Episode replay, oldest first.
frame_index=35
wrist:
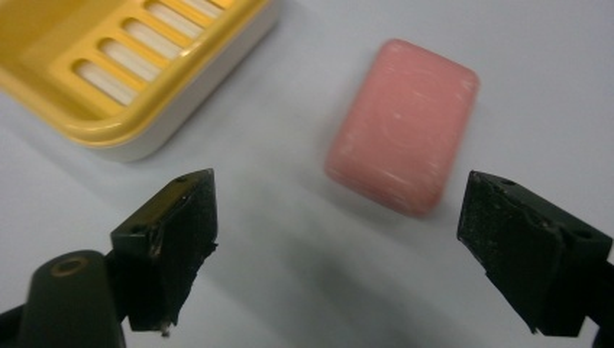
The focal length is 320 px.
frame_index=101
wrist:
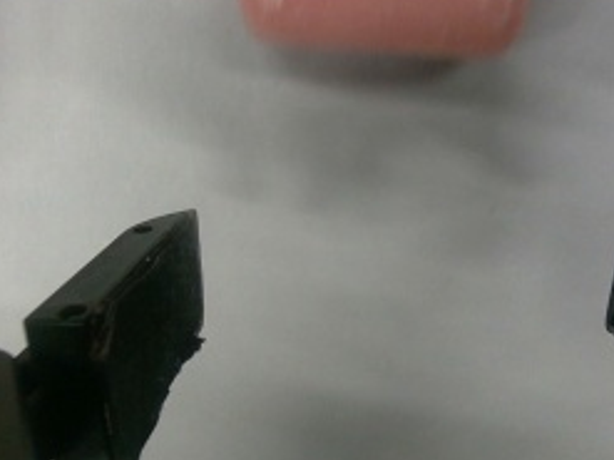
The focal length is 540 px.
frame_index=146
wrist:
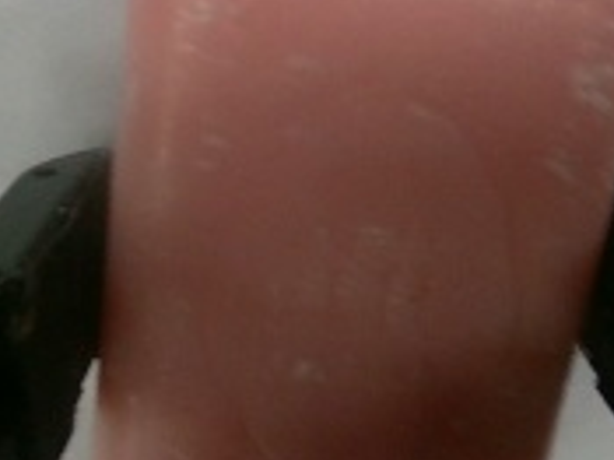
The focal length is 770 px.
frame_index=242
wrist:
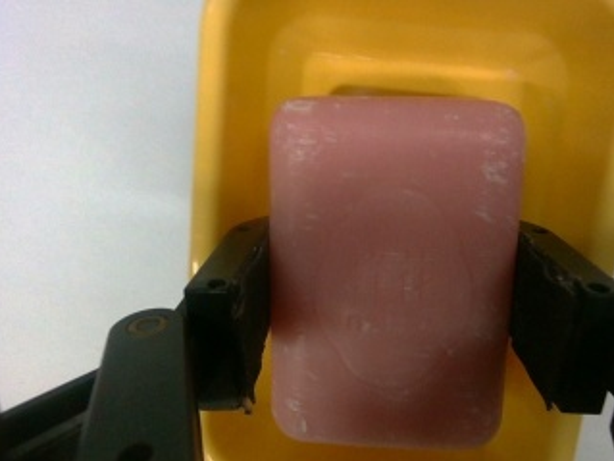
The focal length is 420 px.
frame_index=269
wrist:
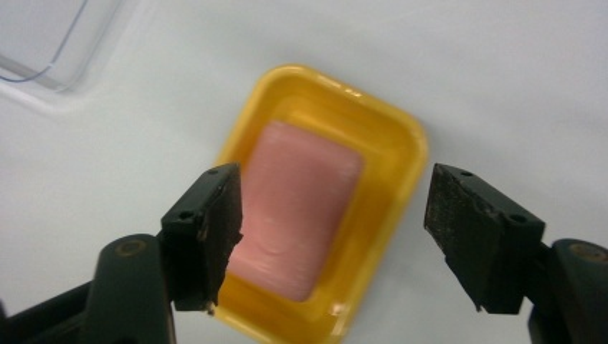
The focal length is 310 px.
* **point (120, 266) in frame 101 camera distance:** 7.8 centimetres
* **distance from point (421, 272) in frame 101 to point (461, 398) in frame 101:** 4.4 centimetres
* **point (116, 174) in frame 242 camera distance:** 13.8 centimetres
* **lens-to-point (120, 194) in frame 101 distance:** 13.9 centimetres
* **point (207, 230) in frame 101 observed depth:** 14.2 centimetres
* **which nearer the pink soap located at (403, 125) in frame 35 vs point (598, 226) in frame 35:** the pink soap located at (403, 125) in frame 35
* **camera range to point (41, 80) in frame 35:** 14.8 centimetres
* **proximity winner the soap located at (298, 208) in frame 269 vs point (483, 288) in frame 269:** point (483, 288) in frame 269
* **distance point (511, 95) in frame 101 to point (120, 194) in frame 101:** 9.9 centimetres
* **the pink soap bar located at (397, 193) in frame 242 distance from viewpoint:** 7.0 centimetres
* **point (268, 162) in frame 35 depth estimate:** 16.2 centimetres
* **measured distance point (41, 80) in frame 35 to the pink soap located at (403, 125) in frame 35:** 17.0 centimetres
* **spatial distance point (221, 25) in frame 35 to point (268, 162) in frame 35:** 6.8 centimetres
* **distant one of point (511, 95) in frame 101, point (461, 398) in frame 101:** point (461, 398) in frame 101
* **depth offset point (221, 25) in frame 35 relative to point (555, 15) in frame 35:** -6.7 centimetres
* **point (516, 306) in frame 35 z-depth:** 7.4 centimetres
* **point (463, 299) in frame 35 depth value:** 14.7 centimetres
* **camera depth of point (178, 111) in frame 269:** 19.5 centimetres
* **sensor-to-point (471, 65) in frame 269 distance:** 19.1 centimetres
